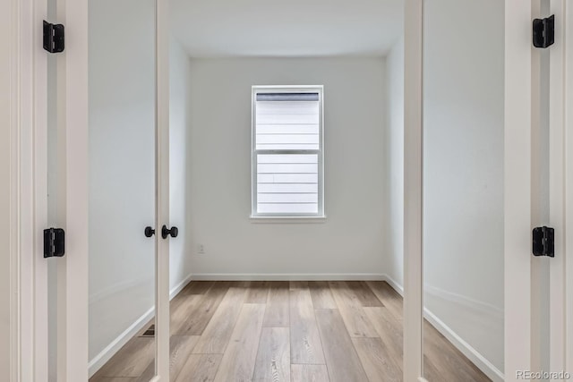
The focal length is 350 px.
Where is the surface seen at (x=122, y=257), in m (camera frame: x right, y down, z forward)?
(-0.68, 0.27, 1.45)

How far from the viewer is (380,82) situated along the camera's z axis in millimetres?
4410

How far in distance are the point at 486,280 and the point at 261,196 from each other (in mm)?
3303

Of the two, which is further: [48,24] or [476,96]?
[476,96]

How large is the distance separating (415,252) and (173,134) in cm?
291

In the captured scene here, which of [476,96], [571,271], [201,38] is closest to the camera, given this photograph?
[571,271]

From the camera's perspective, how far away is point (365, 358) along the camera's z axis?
230cm

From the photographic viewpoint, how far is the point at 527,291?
101 centimetres

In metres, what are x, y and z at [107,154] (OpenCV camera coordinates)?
(-0.69, -0.14, 1.35)

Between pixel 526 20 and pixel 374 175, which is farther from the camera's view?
pixel 374 175

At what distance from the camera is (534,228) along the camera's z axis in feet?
3.25

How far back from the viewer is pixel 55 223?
41.3 inches

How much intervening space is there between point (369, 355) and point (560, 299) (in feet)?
5.31

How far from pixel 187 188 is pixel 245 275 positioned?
1.32 metres

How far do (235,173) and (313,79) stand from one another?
61.1 inches

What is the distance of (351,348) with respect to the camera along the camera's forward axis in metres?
2.45

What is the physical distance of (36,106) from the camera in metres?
0.98

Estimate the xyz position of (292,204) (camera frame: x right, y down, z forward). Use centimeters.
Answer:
(8, 17, 451)

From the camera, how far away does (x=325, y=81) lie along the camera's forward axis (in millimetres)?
4438

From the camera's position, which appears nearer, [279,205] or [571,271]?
[571,271]

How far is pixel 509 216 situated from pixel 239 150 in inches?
144

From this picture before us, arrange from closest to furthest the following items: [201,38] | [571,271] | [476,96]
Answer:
[571,271], [476,96], [201,38]

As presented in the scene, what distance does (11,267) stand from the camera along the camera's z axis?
0.92 meters
